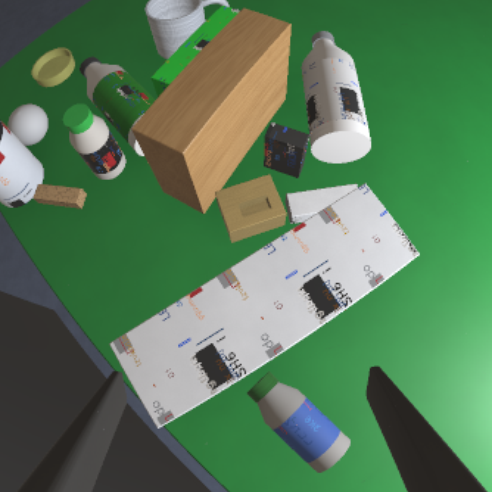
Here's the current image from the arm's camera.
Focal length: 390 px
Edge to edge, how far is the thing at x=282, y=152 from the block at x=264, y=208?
roughly 0.023 m
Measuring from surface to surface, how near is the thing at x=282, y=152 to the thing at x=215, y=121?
roughly 0.024 m
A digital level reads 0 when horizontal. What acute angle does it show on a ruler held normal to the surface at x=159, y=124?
roughly 90°
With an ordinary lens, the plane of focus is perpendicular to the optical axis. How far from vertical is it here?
roughly 72°
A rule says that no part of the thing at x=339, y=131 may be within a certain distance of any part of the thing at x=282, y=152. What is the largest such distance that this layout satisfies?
roughly 0.006 m
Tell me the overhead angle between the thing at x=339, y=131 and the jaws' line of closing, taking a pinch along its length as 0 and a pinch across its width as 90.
roughly 89°
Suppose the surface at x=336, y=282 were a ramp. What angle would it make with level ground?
roughly 0°
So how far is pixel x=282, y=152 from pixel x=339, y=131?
roughly 0.064 m
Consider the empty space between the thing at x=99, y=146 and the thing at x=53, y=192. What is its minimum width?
roughly 0.024 m
